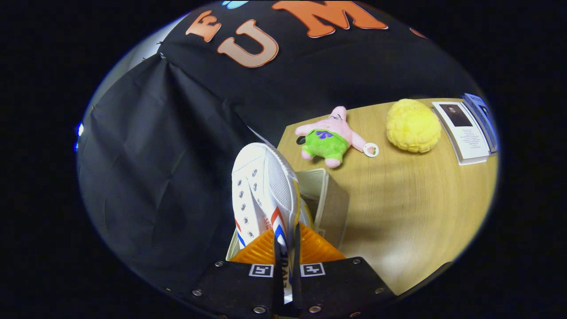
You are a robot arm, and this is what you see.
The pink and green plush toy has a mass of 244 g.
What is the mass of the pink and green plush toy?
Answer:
244 g
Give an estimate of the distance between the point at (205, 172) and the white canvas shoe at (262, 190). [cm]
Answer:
73.6 centimetres
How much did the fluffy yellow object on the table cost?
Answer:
I can't tell its price from the photo.
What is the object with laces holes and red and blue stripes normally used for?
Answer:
Wearing on a foot
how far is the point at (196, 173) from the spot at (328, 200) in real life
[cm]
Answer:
73.2 centimetres
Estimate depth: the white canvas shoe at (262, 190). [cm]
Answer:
13.7 centimetres
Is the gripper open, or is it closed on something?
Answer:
The gripper looks closed on the white shoe.
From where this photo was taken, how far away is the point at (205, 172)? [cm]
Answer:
73.0 centimetres
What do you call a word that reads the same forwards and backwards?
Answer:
A word that reads the same in both directions is called a palindrome.
